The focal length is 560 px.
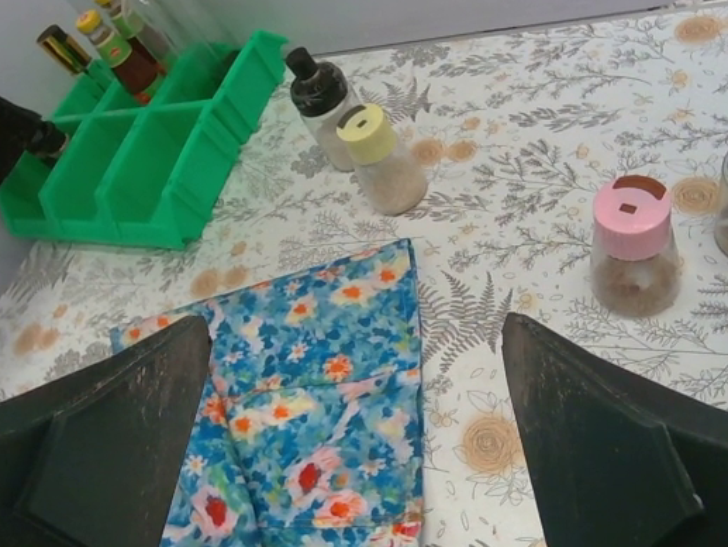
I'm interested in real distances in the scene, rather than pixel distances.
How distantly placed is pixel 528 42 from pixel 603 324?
1.170ft

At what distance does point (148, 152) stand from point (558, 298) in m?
0.543

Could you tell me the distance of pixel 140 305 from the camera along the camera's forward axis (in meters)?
0.658

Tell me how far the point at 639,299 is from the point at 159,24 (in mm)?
646

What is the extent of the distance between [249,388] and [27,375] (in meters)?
0.349

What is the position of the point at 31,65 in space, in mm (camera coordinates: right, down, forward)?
(-516, -323, 837)

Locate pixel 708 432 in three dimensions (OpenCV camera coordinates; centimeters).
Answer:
(4.5, 2.1, 7.2)

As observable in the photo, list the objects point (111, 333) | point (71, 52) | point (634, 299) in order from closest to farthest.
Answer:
point (634, 299) → point (111, 333) → point (71, 52)

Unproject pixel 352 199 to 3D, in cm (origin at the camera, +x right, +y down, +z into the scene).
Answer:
(-1.2, -8.1, 60.5)

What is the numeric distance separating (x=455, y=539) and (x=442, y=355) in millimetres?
140

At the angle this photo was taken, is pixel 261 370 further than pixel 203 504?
Yes

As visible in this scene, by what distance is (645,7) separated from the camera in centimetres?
59.7

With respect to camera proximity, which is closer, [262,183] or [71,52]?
[262,183]

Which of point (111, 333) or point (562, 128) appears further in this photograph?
point (111, 333)

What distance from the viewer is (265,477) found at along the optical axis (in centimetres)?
46.9

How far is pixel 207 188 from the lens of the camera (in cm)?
67.4

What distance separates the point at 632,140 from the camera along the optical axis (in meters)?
0.501

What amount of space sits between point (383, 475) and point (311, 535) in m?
0.071

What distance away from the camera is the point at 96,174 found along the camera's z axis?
784 mm

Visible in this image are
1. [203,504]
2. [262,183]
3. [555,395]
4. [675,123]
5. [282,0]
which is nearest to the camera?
[555,395]

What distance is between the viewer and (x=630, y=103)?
0.522 meters

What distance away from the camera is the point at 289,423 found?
18.96 inches

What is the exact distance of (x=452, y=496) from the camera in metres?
0.412
